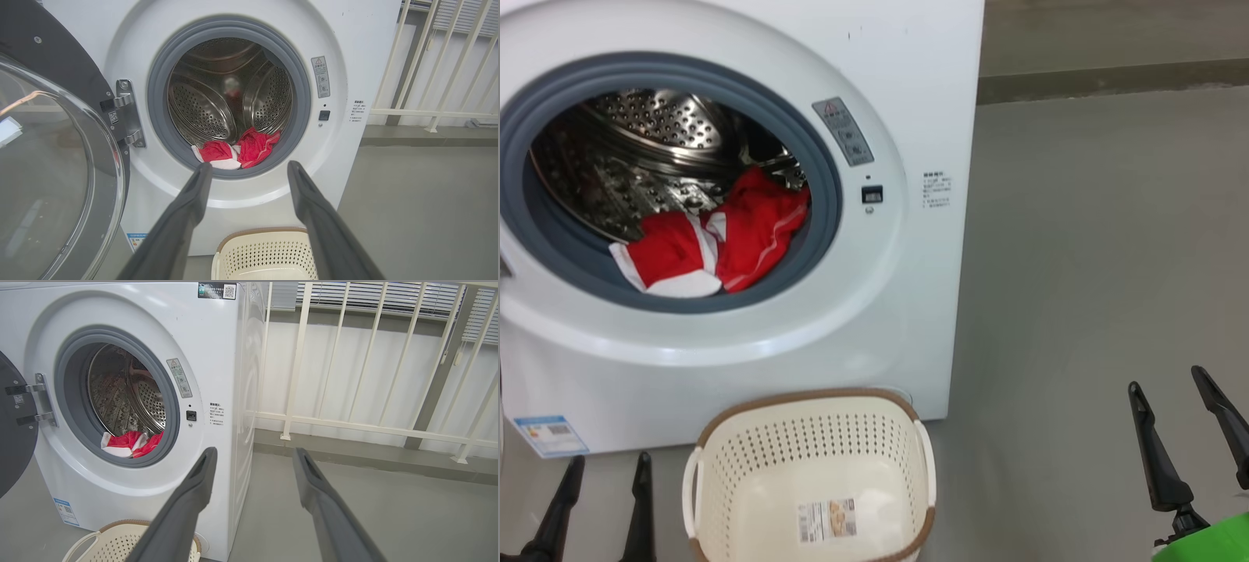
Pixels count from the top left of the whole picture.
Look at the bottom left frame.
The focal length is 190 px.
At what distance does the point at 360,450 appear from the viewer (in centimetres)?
128.9

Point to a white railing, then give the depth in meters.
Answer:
[348,424], 1.304 meters

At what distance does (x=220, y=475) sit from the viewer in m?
0.46

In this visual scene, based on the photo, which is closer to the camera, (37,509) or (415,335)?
(37,509)

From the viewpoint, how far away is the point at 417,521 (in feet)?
2.65

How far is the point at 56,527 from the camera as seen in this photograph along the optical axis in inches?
26.18

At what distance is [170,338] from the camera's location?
1.207 feet

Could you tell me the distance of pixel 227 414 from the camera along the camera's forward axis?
0.40 metres

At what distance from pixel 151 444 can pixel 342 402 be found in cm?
128.6

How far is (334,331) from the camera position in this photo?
122.8 cm

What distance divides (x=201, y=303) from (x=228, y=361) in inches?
4.12

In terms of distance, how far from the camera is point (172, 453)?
0.48 metres

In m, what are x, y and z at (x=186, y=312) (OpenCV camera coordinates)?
(-0.109, -0.223, 0.338)

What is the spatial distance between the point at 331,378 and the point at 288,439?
51.5cm

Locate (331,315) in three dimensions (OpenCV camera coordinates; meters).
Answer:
(0.540, -0.775, 1.202)

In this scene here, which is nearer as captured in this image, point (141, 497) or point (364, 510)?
point (141, 497)

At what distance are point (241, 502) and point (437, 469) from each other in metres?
1.25
